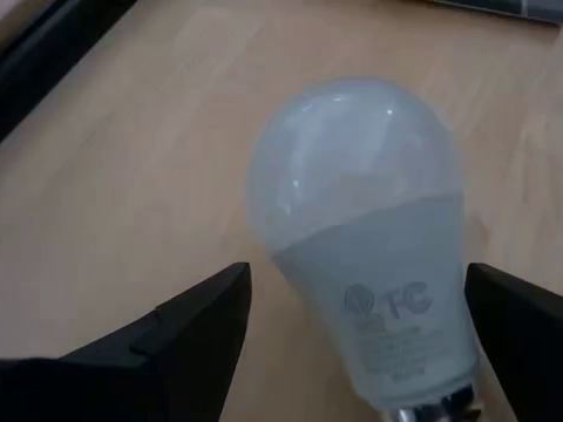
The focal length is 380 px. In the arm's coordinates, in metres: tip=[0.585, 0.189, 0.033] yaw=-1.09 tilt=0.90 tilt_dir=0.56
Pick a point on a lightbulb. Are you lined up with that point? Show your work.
Lightbulb: at (357, 223)
Where the gripper would land, going straight down: (359, 279)
Error right in the picture ~ 0.001 m
Error up in the picture ~ 0.008 m
Picture right, in the arm's axes = (cos(yaw), sin(yaw)) = (cos(-1.09), sin(-1.09)) = (0.462, -0.887)
Picture up, in the arm's axes = (-sin(yaw), cos(yaw)) = (0.887, 0.462)
Move = error right * picture right + error up * picture up = 0.001 * (0.462, -0.887) + 0.008 * (0.887, 0.462) = (0.008, 0.003) m
Goal = tip + move = (0.585, 0.189) + (0.008, 0.003) = (0.593, 0.192) m
Length of the move = sqrt(0.008**2 + 0.003**2) = 0.009 m
Lined up (within 0.02 m)? 0.009 < 0.02, so yes
